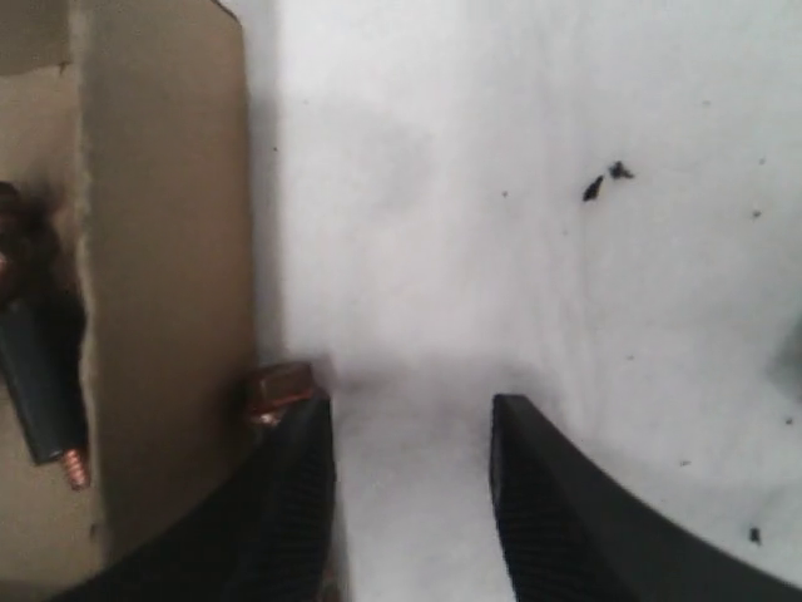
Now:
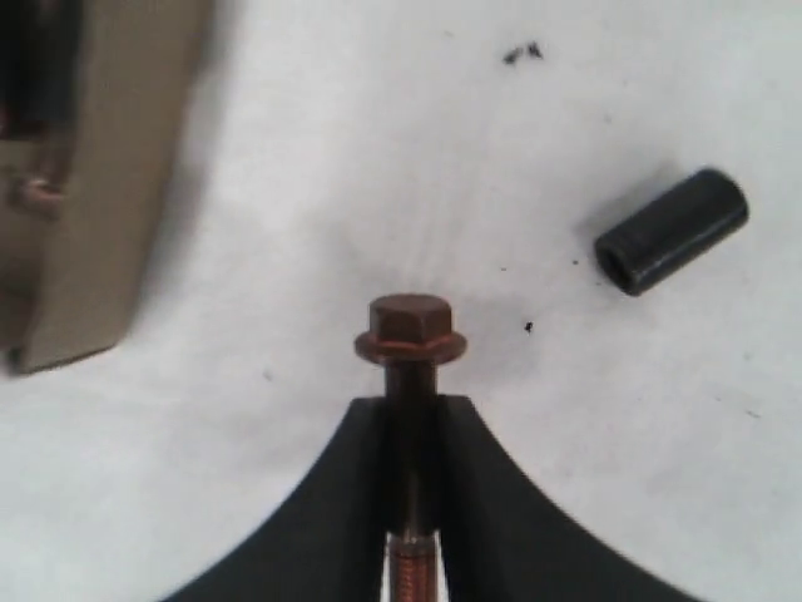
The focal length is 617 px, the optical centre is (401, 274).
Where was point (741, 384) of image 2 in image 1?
out of view
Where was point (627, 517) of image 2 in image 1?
out of view
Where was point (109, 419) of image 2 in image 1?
out of view
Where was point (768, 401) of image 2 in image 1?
out of view
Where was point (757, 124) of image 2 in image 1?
out of view
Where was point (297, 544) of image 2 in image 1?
on the gripper
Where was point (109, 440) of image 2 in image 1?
out of view
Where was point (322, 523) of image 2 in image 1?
on the gripper
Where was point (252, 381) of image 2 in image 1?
out of view
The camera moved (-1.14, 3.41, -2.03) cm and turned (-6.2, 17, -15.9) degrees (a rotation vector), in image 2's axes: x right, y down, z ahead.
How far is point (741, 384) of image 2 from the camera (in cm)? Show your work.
Same point in image 1: out of view, so can't triangulate
Estimated depth ≈ 16.4 cm
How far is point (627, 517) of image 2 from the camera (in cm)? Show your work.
Same point in image 1: out of view, so can't triangulate
Estimated depth ≈ 16.6 cm
